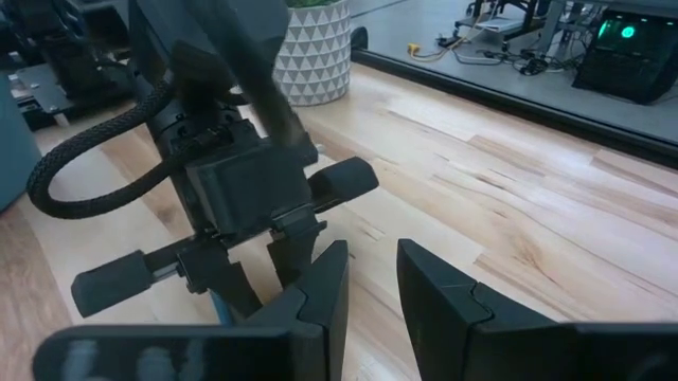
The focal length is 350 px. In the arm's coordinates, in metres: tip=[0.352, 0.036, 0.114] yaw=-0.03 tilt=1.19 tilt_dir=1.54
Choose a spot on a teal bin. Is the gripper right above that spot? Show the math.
Teal bin: pixel (19, 152)
Going straight down, the gripper lands: below the image
Error right in the image: about -0.332 m
Error up in the image: about 0.208 m
Image right, in the arm's axes = (cos(yaw), sin(yaw)) = (cos(-0.03), sin(-0.03)) = (1.000, -0.030)
Image up, in the arm's axes = (-sin(yaw), cos(yaw)) = (0.030, 1.000)
Move = error right * image right + error up * image up = -0.332 * (1.000, -0.030) + 0.208 * (0.030, 1.000) = (-0.326, 0.218) m
Target = tip + move = (0.352, 0.036) + (-0.326, 0.218) = (0.026, 0.254) m
Distance to move = sqrt((-0.326)^2 + 0.218^2) = 0.392 m
Lined up (within 0.02 m)? 0.392 >= 0.02, so no
